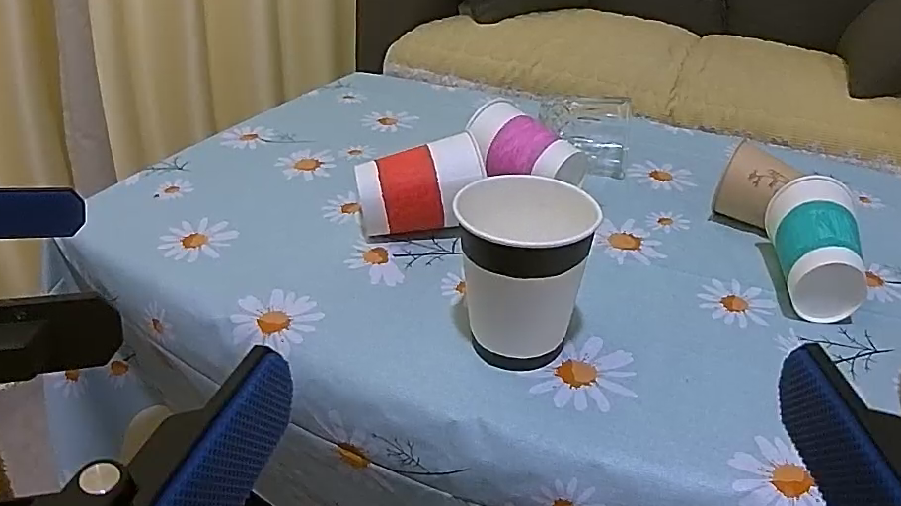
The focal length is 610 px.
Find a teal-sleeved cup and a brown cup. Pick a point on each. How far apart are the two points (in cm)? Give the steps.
Teal-sleeved cup: pixel (809, 223), depth ≈ 38.7 cm
Brown cup: pixel (754, 175), depth ≈ 46.7 cm
Offset in the image plane ≈ 3.6 cm
Depth offset = 46.7 - 38.7 = 8.0 cm
Distance = √(offset in the image plane² + depth offset²) = √(3.6² + 8.0²) = 8.8 cm
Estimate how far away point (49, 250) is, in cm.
42.0
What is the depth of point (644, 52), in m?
1.147
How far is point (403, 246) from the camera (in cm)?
43.9
